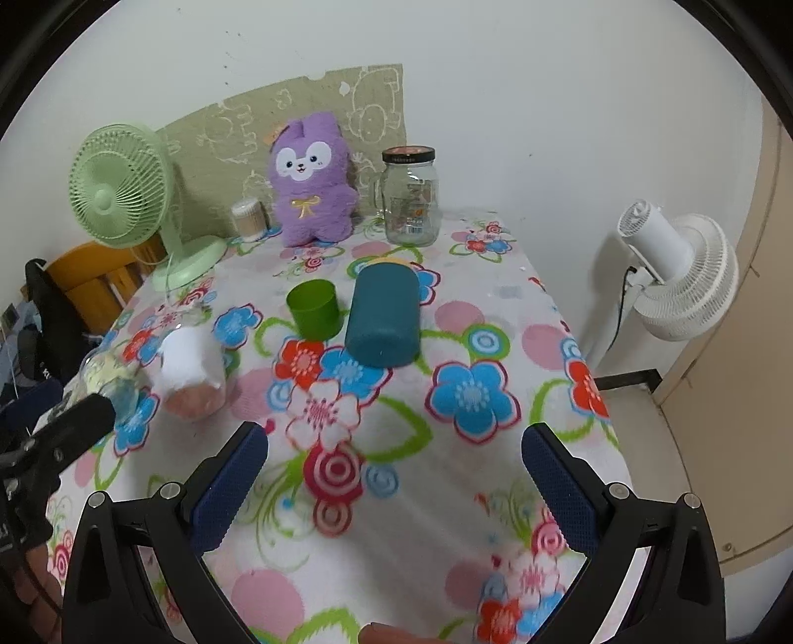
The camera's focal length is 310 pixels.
Question: For my lab report, what is the width of the small green cup in m?
Answer: 0.046

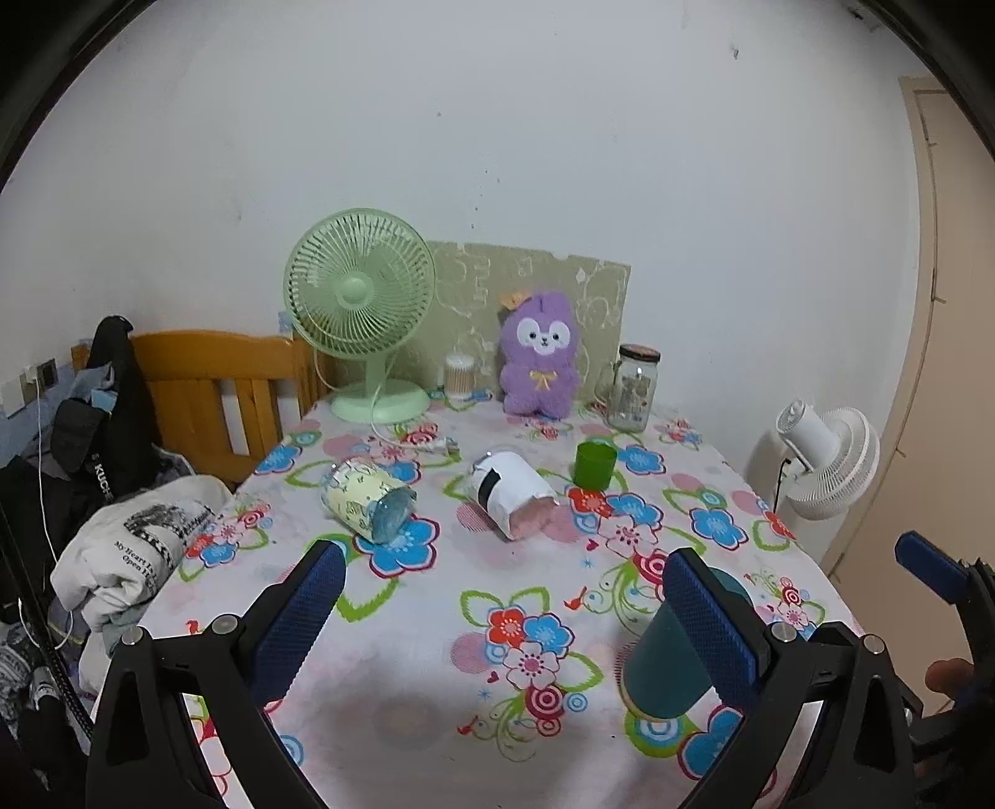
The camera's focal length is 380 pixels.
Question: For my lab report, what is the width of the purple plush toy in m?
Answer: 0.124

